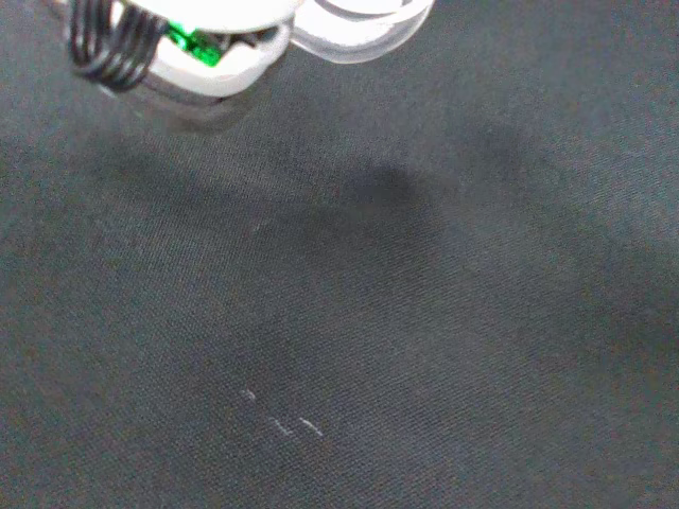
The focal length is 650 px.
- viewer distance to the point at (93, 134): 16.4 centimeters
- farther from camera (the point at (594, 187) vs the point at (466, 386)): The point at (594, 187)
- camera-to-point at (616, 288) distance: 16.7 centimeters
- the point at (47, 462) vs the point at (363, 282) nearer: The point at (47, 462)
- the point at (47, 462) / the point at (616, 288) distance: 13.8 centimeters
